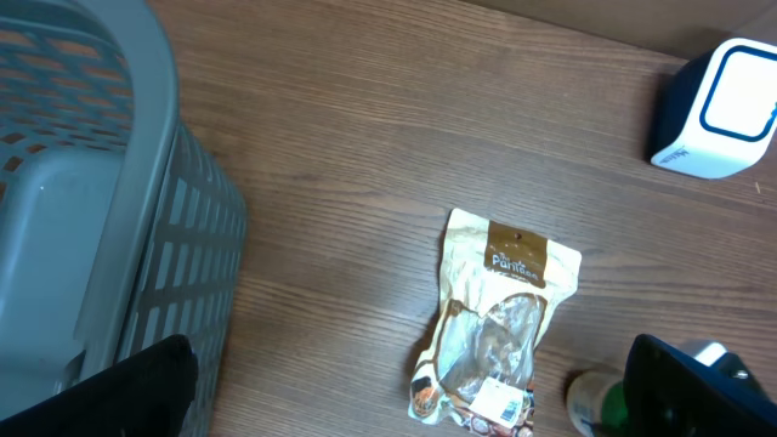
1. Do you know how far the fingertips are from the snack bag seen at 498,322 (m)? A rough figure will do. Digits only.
0.35
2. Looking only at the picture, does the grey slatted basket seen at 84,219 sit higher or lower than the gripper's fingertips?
Higher.
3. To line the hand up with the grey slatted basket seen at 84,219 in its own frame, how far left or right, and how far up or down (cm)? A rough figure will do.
left 32, down 11
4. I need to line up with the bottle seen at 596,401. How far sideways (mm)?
right 191
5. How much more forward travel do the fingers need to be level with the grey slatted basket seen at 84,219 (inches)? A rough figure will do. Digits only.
12
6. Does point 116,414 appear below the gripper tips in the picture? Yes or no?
Yes.
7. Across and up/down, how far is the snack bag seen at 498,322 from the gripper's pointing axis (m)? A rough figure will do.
right 0.11, down 0.21
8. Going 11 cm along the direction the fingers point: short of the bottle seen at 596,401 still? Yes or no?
Yes.
